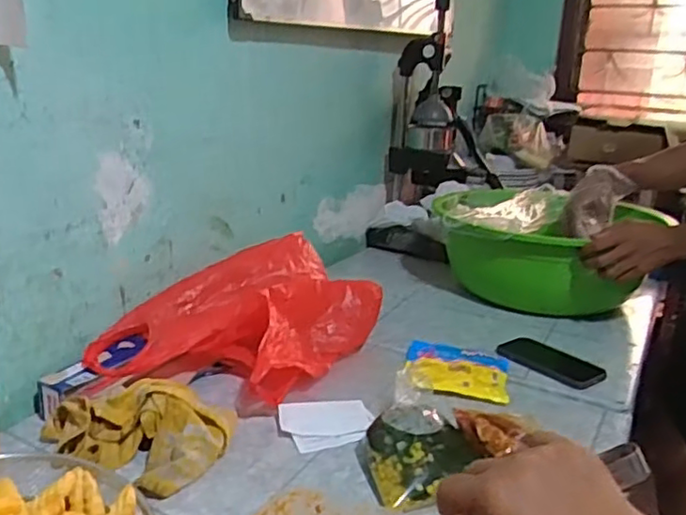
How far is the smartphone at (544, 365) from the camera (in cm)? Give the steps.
Edges: (503, 343), (599, 382)
True size across the view ≈ 15.6 cm
Size in pixels = √((599 − 503)² + (382 − 343)²) = 104 px
Focal length ≈ 640 px
Distance = focal length × true size ÷ size in pixels = 640 × 15.6 ÷ 104 = 96.0 cm
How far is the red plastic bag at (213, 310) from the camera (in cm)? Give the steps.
Edges: (82, 362), (381, 289)
True size across the view ≈ 43.2 cm
Size in pixels = √((381 − 82)² + (362 − 289)²) = 308 px
Distance = focal length × true size ÷ size in pixels = 640 × 43.2 ÷ 308 = 89.8 cm
